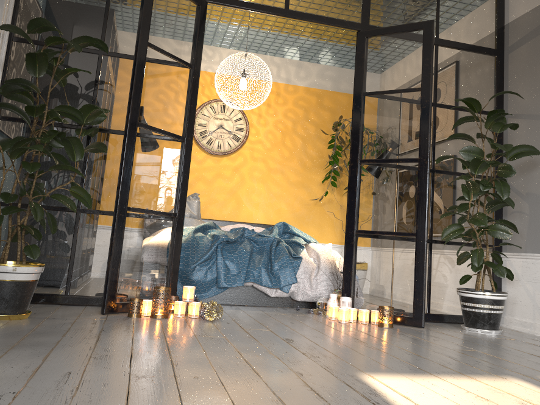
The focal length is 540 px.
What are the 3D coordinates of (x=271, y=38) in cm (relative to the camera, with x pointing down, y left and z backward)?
(-198, -2, -636)

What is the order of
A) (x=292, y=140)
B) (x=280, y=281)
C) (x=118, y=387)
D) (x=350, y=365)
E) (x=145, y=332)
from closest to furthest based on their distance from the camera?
(x=118, y=387) → (x=350, y=365) → (x=145, y=332) → (x=280, y=281) → (x=292, y=140)

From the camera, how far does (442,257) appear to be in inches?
173

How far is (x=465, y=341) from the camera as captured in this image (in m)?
3.41

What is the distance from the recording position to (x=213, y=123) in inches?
263

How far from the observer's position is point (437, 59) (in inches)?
178

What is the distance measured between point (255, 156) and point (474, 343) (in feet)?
13.2

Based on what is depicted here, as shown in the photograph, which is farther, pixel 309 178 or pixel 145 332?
pixel 309 178

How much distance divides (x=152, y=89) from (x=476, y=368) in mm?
2567

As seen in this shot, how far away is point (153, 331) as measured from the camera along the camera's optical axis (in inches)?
116

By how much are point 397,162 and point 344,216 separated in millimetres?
3017

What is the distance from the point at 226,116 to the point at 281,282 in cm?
296

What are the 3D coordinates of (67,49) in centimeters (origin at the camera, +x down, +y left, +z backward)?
(-94, 124, -329)

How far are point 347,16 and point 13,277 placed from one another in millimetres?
3113

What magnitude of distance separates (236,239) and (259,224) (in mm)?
2131

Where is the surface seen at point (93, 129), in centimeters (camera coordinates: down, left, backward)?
(-48, 117, -357)

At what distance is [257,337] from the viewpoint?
118 inches

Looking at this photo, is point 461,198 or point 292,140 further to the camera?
point 292,140

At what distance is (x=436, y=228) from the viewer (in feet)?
14.5

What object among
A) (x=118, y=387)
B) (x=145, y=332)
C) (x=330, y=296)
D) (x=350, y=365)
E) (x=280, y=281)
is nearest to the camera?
(x=118, y=387)

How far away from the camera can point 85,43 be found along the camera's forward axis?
10.9 feet

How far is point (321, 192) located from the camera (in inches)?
276

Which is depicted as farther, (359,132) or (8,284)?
(359,132)
